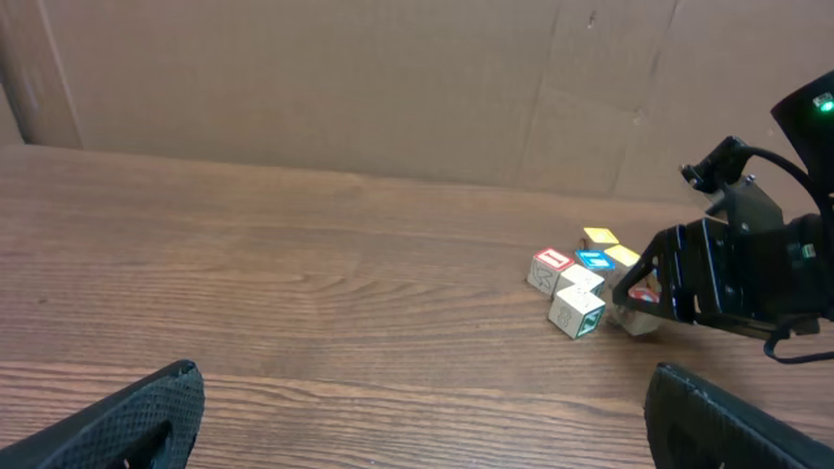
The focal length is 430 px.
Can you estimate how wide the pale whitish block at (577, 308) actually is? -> 4.1 centimetres
